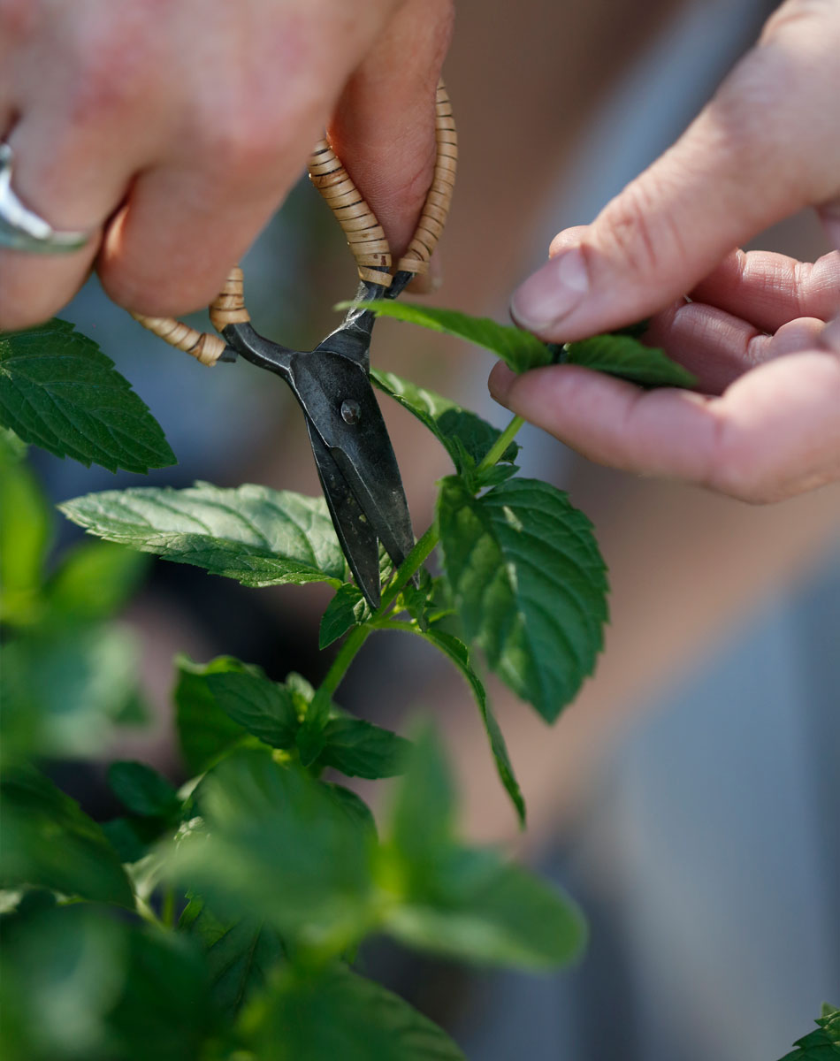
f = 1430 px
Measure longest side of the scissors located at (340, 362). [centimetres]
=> About 9.4 centimetres
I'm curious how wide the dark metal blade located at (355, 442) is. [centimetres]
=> About 1.1 centimetres
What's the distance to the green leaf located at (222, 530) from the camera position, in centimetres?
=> About 26.6 centimetres
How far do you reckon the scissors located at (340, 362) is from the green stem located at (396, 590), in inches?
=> About 1.8 inches
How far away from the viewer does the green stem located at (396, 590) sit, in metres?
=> About 0.246 metres
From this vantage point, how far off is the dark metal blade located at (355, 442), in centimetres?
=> About 26.0 centimetres
